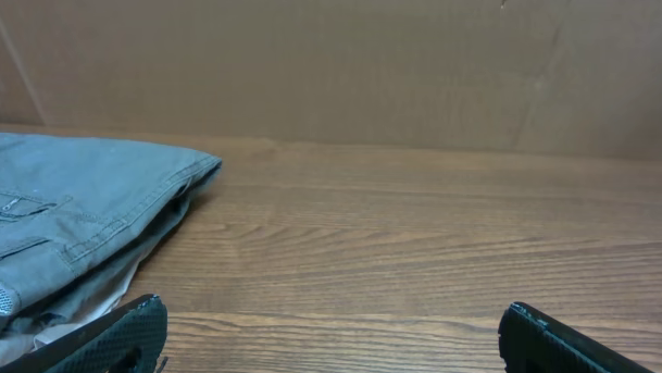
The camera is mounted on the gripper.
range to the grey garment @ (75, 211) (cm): 28.2
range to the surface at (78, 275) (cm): 23.3
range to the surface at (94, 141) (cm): 40.9
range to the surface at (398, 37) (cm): 52.9
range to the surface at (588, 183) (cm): 54.9
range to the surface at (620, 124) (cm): 61.4
